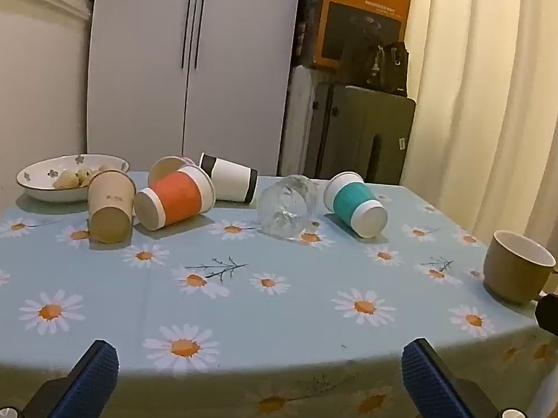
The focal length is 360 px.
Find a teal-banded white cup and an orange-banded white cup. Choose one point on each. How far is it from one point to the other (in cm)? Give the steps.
Teal-banded white cup: pixel (347, 196), depth ≈ 50.5 cm
Orange-banded white cup: pixel (185, 194), depth ≈ 44.5 cm
Offset in the image plane ≈ 22.3 cm
Depth offset = 50.5 − 44.5 = 6.0 cm
Straight-line distance = √(offset in the image plane² + depth offset²) = √(22.3² + 6.0²) = 23.1 cm
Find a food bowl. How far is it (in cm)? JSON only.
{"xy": [38, 178], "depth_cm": 53.9}
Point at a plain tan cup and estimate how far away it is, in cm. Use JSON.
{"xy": [517, 263], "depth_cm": 34.7}
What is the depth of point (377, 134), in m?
1.340
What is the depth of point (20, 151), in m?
0.925
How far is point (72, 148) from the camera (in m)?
1.461
